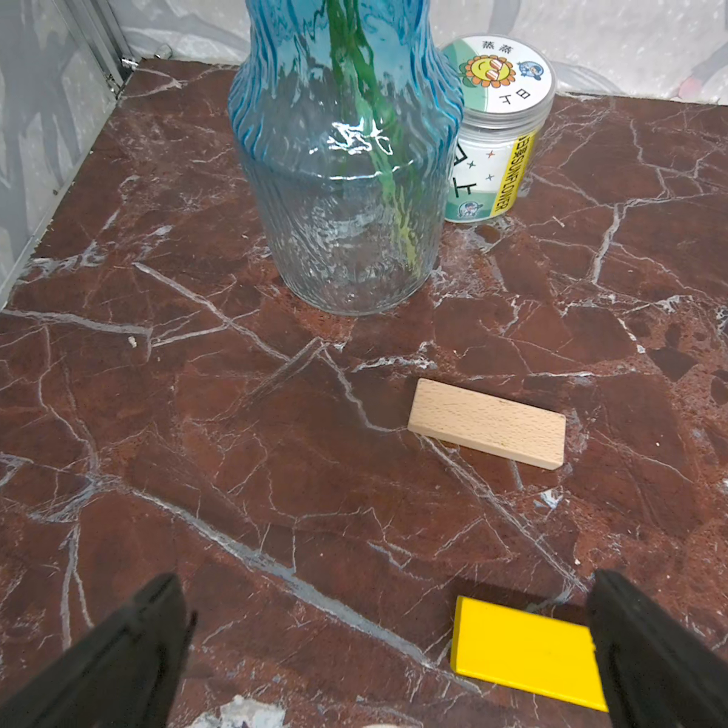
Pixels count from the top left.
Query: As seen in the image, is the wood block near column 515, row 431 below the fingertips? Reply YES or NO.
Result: NO
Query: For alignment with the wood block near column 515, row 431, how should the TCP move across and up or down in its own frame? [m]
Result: Right: 0.08 meters / down: 0.05 meters
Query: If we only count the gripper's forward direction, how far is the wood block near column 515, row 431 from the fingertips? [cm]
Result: 13 centimeters
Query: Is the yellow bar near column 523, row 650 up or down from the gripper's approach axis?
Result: Down
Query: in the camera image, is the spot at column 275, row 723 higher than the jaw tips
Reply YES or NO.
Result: NO
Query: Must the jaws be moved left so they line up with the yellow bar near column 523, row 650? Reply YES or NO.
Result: NO
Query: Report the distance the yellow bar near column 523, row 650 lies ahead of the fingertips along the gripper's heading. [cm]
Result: 5 centimeters
